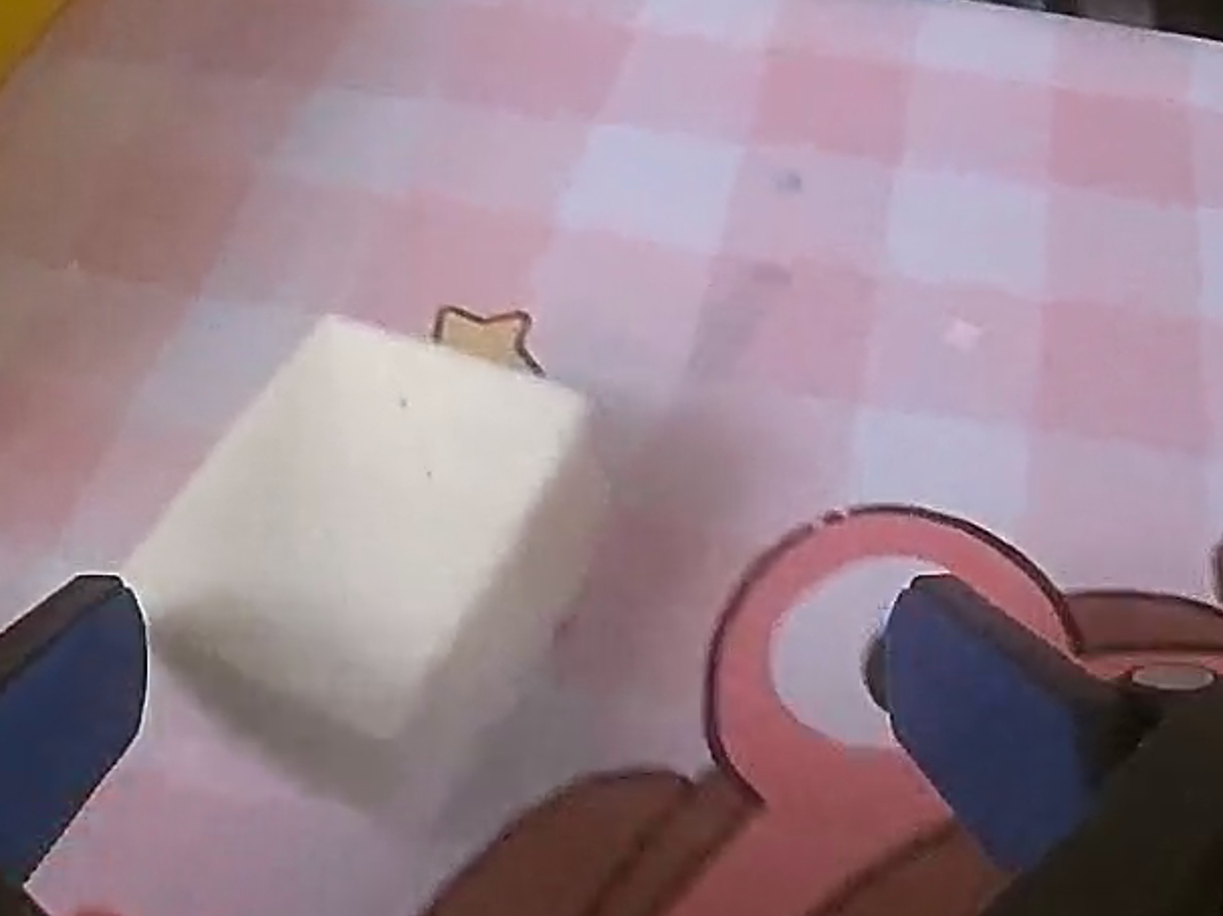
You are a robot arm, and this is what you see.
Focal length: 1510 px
Question: Judging by the image, how wide do you think the white foam block at (x=370, y=559) is?
Answer: About 0.046 m

Question: depth of the white foam block at (x=370, y=559)
Answer: About 0.166 m

